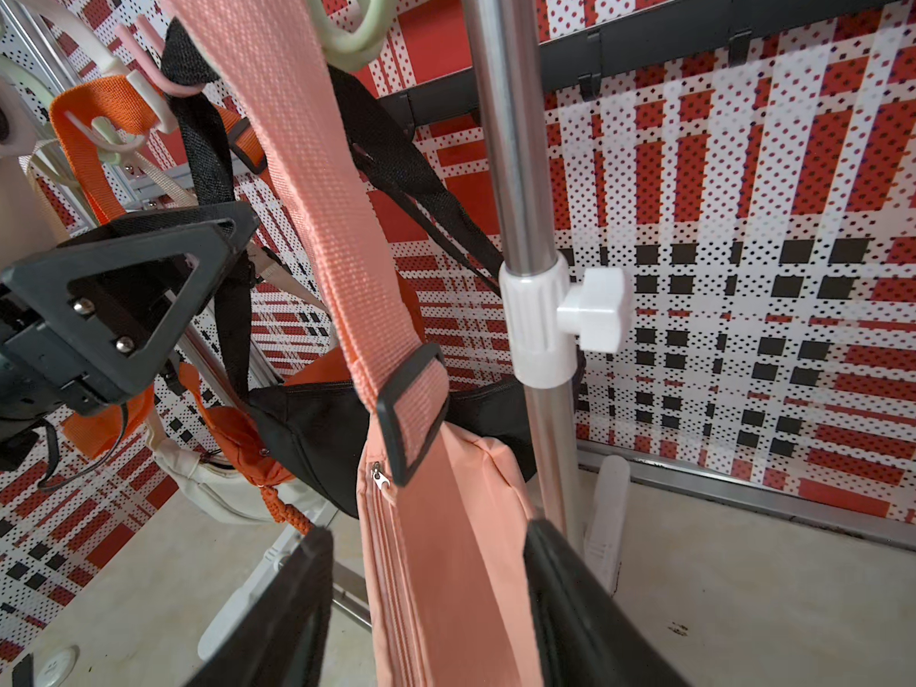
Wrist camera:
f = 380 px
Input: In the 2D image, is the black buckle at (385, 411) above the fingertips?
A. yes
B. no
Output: A
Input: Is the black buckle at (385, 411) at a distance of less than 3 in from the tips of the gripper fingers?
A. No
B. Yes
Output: B
